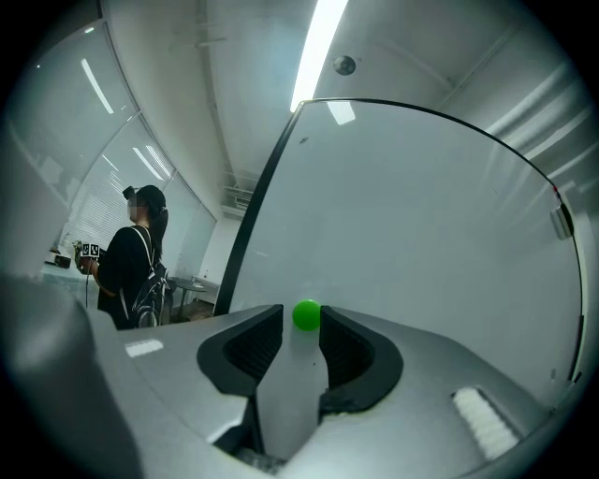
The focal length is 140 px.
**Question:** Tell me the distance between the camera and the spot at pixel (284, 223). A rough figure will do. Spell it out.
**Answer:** Eighteen centimetres.

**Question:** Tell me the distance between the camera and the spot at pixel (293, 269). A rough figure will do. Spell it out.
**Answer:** Sixteen centimetres.

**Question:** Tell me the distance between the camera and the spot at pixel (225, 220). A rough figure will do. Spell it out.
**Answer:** Three hundred ninety-four centimetres.

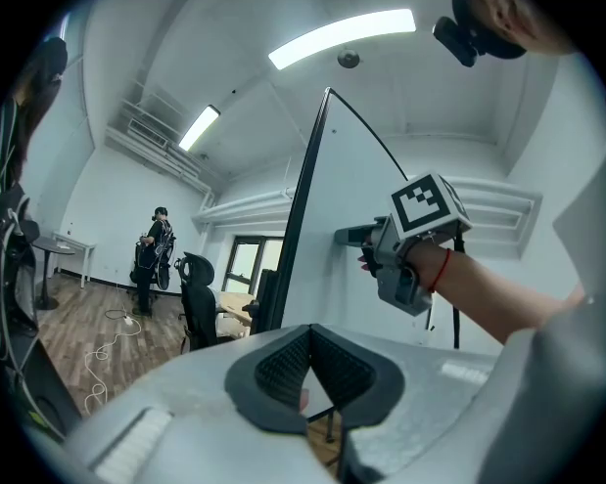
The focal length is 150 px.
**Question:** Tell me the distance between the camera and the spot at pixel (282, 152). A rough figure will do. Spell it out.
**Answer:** Two hundred forty-five centimetres.

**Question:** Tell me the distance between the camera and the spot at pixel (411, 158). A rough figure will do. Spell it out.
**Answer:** One hundred forty-seven centimetres.

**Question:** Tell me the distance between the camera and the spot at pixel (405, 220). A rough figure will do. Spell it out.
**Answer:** Fifteen centimetres.

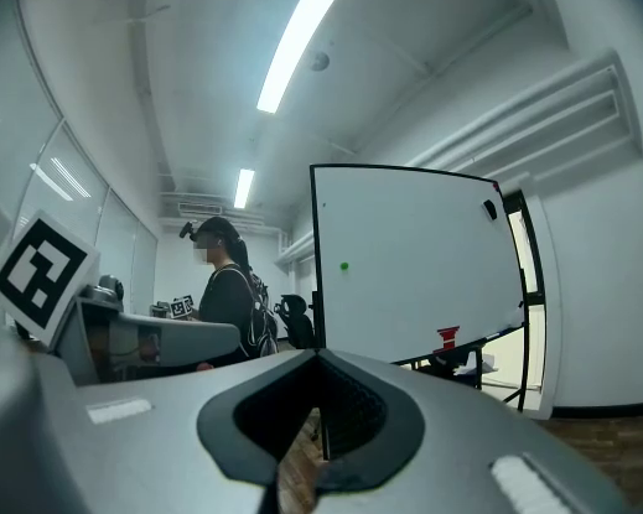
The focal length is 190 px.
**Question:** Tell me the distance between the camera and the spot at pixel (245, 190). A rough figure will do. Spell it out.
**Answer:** Three hundred two centimetres.

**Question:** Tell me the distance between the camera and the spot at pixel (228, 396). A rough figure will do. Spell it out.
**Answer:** Six centimetres.

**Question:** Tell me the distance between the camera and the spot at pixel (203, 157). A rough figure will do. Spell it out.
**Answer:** Two hundred fifty-nine centimetres.

